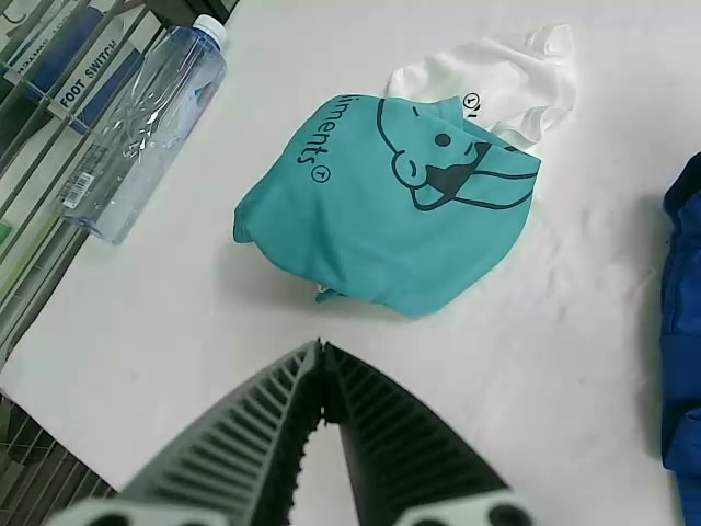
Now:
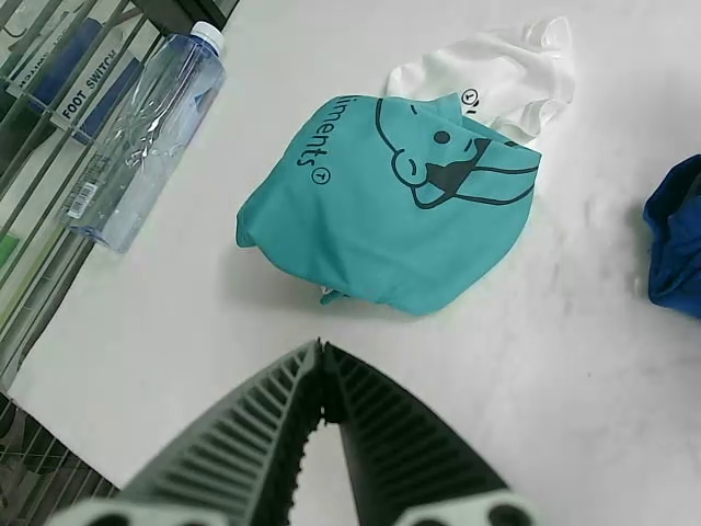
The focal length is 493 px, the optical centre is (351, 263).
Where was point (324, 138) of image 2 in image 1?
[325, 136]
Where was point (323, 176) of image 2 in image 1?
[323, 175]
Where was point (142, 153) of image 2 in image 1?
[140, 146]
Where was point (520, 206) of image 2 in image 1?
[518, 211]
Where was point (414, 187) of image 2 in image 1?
[413, 189]
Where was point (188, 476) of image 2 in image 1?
on the gripper
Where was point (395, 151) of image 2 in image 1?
[396, 152]
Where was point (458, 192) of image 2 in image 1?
[457, 195]
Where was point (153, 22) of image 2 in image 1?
[156, 13]
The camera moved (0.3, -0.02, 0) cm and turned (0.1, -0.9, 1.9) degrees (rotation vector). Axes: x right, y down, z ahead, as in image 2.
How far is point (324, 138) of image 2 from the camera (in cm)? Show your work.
Match in image 1: (325, 136)
Lens distortion: small
Corrected for the turn = (325, 136) rotated by (-0.1, 0.9, -1.9) degrees = (329, 138)
Disparity in x = 329 − 324 = 5 px, too small to triangulate
Estimated depth ≈ 32.5 cm
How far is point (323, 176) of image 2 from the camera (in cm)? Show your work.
Match in image 1: (323, 175)
Lens distortion: small
Corrected for the turn = (323, 175) rotated by (-0.1, 0.9, -1.9) degrees = (328, 177)
Disparity in x = 328 − 323 = 5 px, too small to triangulate
Estimated depth ≈ 30.9 cm
